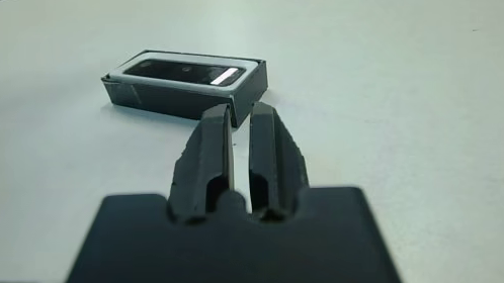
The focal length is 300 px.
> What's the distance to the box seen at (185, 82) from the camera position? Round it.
7in
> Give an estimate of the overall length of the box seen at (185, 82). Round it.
4in
